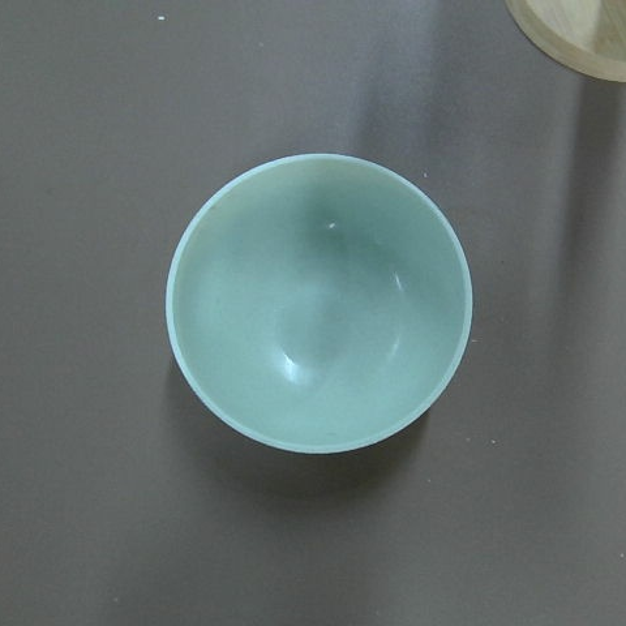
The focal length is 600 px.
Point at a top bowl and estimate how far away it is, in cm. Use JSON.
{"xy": [318, 283], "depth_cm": 32.0}
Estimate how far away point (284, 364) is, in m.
0.31
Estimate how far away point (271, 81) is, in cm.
34.8
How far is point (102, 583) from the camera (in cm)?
29.3
